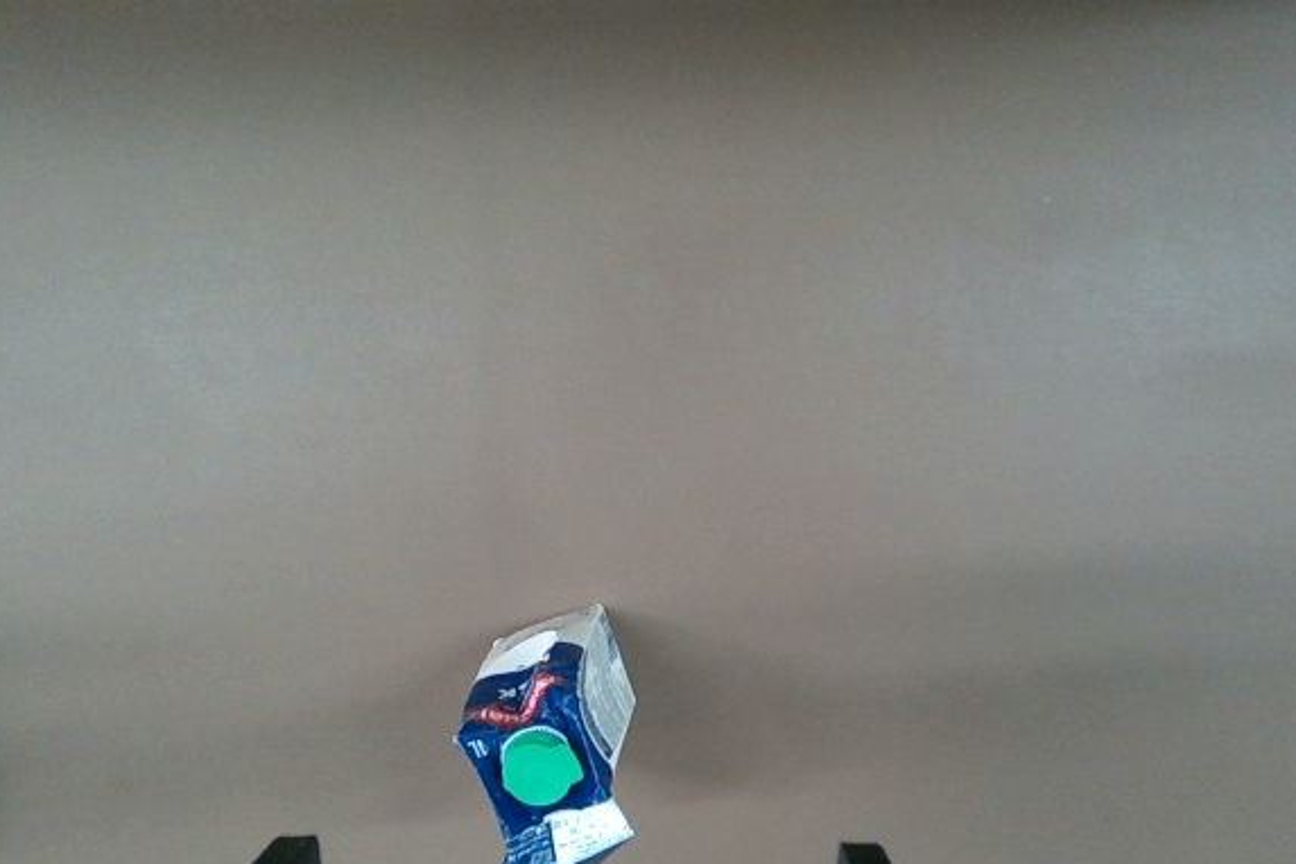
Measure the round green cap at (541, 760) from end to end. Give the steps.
Actual size ≈ 3.4 cm
Edge pixels: (510, 793), (564, 738)
Apparent size = sqrt((564 - 510)^2 + (793 - 738)^2) = 77 px
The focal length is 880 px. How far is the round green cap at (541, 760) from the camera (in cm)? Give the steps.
Depth = focal length * actual size / apparent size = 880 * 3.4 / 77 = 38.9 cm
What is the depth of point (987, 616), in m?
0.567
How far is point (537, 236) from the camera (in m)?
0.534
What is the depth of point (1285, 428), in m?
0.552
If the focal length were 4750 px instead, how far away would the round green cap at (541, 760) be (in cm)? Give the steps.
Depth = focal length * actual size / apparent size = 4750 * 3.4 / 77 = 209.7 cm
